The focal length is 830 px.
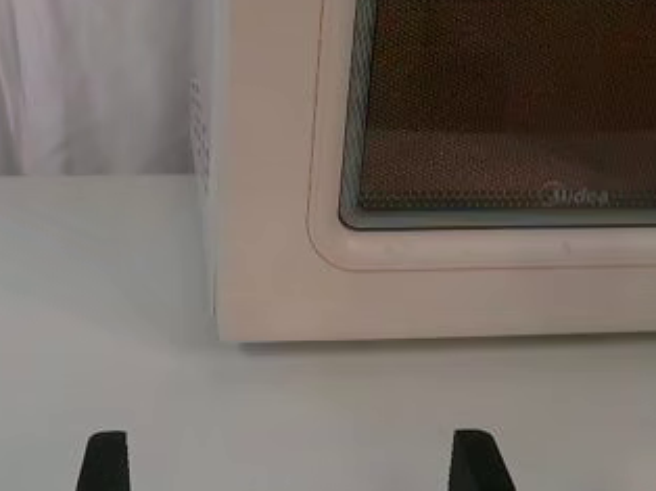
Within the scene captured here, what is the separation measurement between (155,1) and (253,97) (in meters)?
0.330

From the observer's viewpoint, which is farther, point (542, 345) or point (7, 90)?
point (7, 90)

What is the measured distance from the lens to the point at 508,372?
414mm

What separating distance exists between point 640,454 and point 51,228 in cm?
35.8

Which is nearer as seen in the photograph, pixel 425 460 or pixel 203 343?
pixel 425 460

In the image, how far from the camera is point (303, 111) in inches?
13.73

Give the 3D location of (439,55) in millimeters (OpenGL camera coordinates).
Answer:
(47, 81, -355)

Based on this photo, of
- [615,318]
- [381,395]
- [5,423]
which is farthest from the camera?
[615,318]

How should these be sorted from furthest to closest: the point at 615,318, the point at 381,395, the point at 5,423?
1. the point at 615,318
2. the point at 381,395
3. the point at 5,423

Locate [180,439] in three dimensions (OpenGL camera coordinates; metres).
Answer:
(-0.062, -0.081, -0.350)

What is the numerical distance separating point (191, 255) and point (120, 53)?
0.225 meters

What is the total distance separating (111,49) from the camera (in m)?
0.636

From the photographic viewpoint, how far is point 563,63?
0.369 meters

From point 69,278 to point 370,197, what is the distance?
19.3 cm

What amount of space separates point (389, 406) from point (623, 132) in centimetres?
16.5

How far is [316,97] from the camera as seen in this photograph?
34.7cm

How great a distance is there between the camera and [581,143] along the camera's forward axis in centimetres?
39.1

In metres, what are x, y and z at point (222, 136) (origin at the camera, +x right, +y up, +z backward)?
(-0.045, 0.047, -0.350)

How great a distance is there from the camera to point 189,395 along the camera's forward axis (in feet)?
1.238

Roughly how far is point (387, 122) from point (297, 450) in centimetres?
14.4

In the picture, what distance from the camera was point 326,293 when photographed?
15.47 inches

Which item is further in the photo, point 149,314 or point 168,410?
point 149,314

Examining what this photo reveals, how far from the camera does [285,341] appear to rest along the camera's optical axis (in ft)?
1.319
